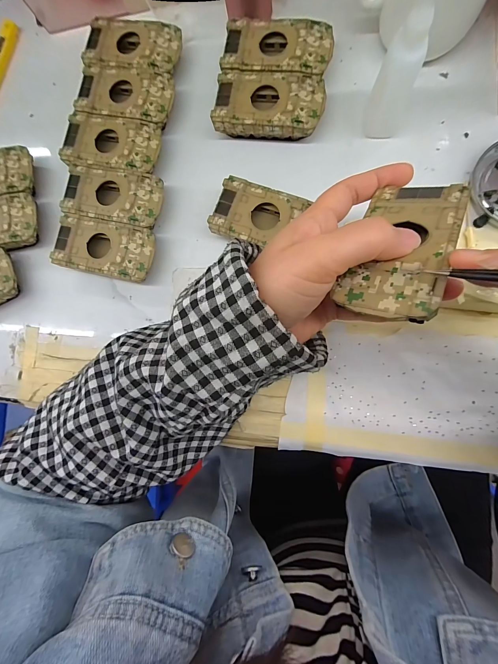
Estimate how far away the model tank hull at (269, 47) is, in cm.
25.9
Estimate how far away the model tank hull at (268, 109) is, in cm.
25.6
